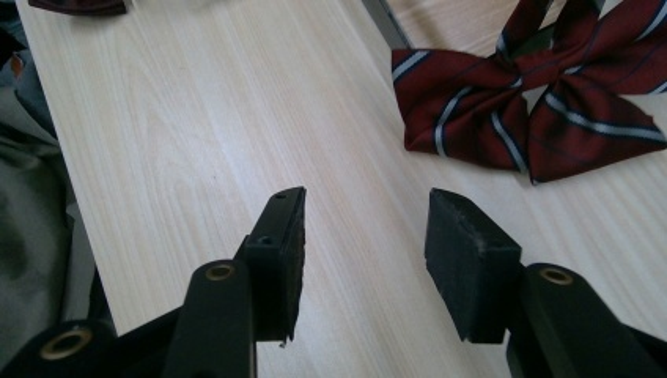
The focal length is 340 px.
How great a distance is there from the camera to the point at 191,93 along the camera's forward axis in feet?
0.75

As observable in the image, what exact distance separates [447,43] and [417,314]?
157mm

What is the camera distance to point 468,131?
0.18 meters

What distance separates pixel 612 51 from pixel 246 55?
7.84 inches

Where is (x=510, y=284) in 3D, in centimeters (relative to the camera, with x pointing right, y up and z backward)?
(3.7, -2.0, -7.1)

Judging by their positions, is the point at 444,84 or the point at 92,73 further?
the point at 92,73

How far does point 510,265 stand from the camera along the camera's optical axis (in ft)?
0.23

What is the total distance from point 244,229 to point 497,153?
0.15m

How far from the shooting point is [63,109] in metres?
0.24

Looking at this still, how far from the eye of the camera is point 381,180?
0.20m

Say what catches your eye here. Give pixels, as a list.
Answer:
- striped bow tie (541,103)

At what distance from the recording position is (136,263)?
0.703 feet

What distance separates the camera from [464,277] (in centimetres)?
7.7

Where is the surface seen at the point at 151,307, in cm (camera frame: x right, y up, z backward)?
(-11.1, -7.3, -20.8)

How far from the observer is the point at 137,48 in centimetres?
24.0

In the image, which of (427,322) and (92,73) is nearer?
(427,322)

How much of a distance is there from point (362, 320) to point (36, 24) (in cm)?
31.7

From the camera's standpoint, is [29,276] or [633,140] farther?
[29,276]
